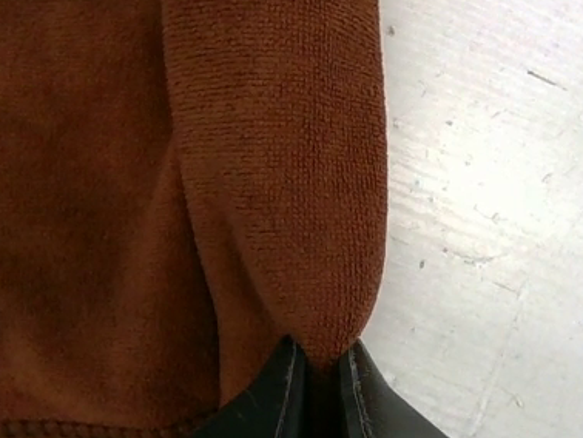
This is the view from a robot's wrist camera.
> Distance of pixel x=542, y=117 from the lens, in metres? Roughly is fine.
0.18 metres
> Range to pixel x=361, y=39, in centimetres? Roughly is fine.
14 centimetres
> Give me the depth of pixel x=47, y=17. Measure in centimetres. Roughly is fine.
17 centimetres
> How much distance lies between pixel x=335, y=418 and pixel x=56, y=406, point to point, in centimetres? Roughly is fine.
8 centimetres
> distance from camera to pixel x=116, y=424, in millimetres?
158 millimetres
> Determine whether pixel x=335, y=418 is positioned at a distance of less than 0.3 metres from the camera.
yep
